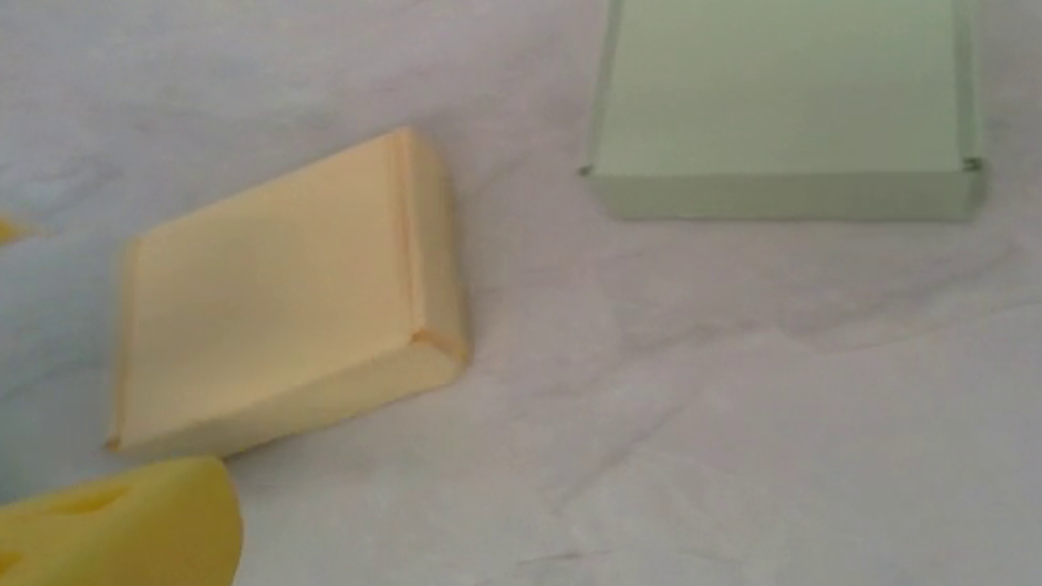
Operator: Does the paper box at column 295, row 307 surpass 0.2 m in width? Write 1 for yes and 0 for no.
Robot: 0
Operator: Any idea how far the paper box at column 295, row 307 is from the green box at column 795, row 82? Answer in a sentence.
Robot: I'd say 0.23 m.
